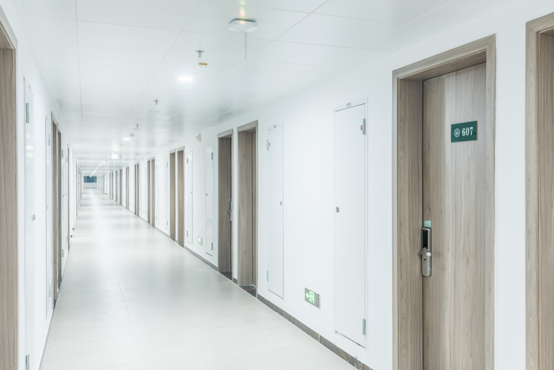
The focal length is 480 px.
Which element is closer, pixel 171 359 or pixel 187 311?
pixel 171 359

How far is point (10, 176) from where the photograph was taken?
2748 millimetres

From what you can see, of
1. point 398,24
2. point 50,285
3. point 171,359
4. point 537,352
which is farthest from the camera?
point 50,285

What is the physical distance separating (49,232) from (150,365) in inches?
74.7

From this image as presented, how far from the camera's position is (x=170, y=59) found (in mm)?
3900

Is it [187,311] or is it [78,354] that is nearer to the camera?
[78,354]

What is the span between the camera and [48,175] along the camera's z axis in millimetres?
5066

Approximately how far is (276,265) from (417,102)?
3062 mm

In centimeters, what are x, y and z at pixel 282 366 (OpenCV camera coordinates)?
(5, 157, 414)

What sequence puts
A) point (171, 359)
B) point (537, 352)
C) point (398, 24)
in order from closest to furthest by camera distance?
point (537, 352), point (398, 24), point (171, 359)

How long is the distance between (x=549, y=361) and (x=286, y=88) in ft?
11.6

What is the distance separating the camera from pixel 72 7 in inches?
108

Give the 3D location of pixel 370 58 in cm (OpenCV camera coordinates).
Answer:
(76, -102, 388)

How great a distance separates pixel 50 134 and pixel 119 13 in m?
3.00

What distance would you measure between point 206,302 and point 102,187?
2186 inches

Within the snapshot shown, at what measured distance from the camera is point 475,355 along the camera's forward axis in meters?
3.17

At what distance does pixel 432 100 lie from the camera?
356 centimetres

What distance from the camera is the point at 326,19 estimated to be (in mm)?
2934

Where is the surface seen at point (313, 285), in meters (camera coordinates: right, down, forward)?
(0.38, 1.05, 4.99)

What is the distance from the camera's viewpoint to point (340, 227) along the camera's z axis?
4.43 metres

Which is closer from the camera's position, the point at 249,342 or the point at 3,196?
the point at 3,196

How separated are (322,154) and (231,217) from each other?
380 cm

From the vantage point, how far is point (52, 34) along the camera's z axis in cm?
325
